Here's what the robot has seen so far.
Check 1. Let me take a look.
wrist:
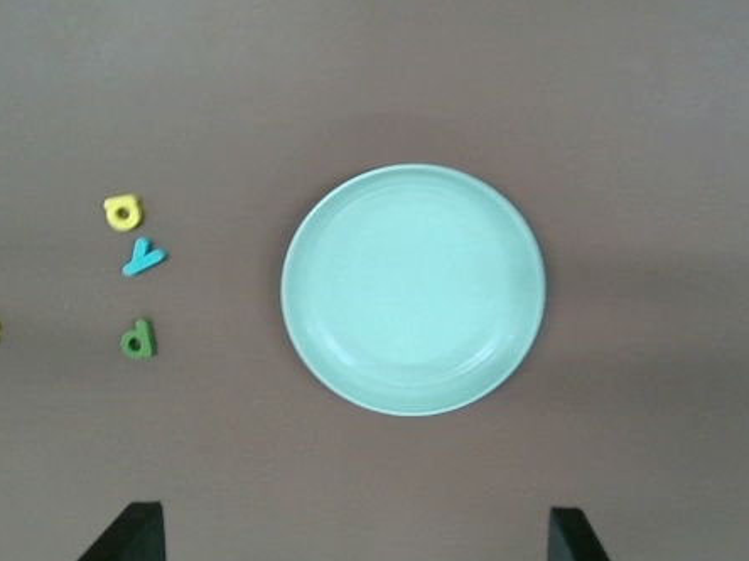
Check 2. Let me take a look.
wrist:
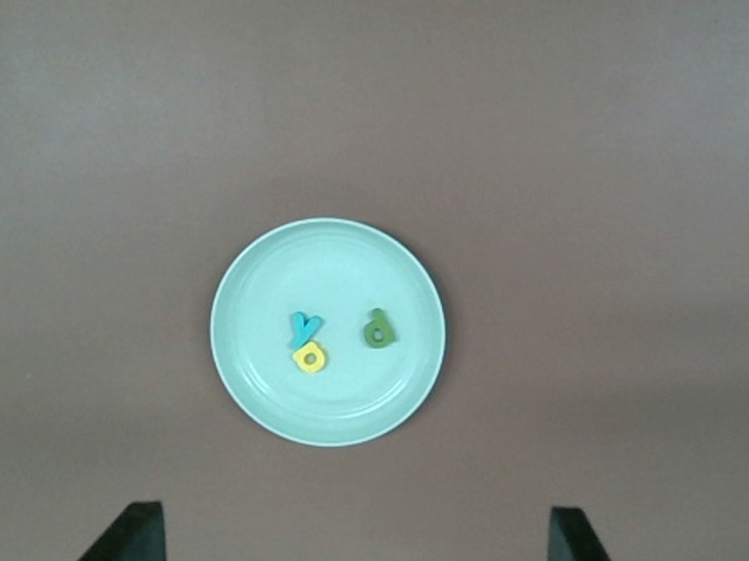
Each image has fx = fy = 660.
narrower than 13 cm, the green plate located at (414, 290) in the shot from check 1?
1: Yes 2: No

2

